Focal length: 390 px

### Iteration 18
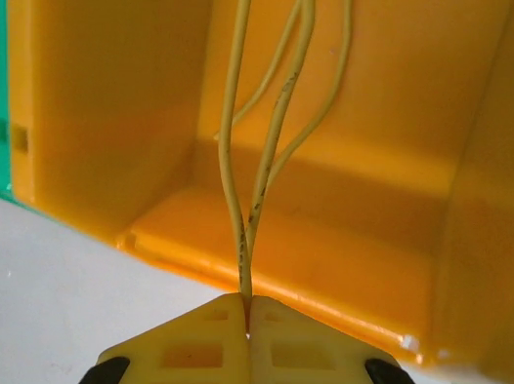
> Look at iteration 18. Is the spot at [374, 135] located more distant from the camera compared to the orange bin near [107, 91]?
Yes

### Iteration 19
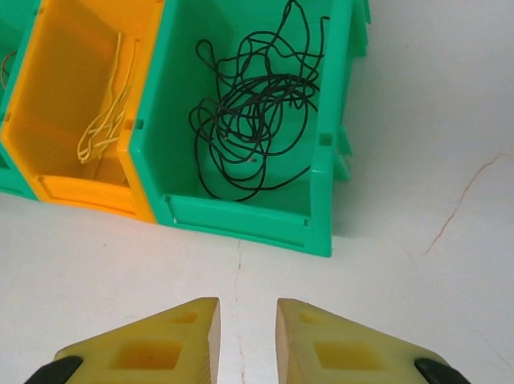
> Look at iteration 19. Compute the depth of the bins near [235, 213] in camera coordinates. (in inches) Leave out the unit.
9.1
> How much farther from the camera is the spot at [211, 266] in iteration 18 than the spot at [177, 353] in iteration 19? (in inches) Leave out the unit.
2.1
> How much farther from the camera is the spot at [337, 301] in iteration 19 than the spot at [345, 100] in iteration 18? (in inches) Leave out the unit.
4.4
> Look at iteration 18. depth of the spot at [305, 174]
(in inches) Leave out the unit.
5.8
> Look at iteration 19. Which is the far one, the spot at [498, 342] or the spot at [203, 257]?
spot at [203, 257]
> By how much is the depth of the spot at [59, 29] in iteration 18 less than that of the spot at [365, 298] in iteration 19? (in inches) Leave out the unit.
6.0
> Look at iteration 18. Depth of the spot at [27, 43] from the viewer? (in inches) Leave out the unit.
3.3
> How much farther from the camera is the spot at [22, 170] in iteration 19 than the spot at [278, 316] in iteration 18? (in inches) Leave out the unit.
8.1
